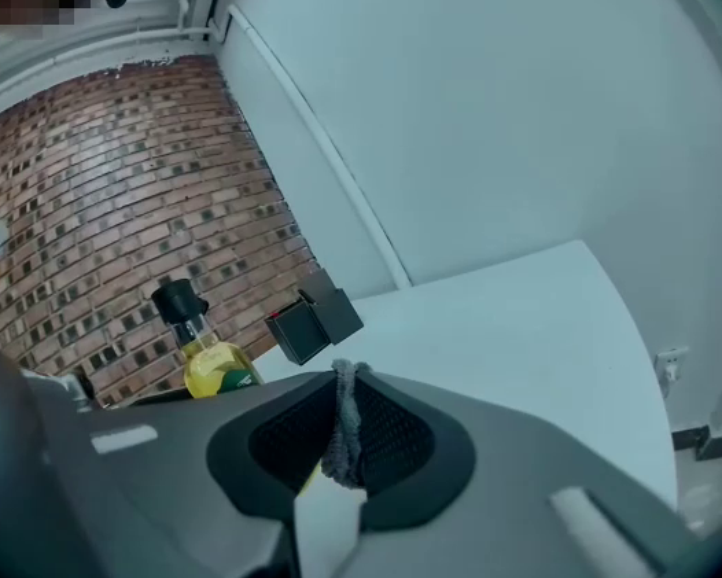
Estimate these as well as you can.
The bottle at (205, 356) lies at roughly 12.3 cm from the camera.
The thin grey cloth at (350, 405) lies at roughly 8.5 cm from the camera.
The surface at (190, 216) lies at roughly 57.9 cm from the camera.
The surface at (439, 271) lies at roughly 50.6 cm from the camera.
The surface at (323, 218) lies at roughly 70.5 cm from the camera.
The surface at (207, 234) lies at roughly 61.7 cm from the camera.
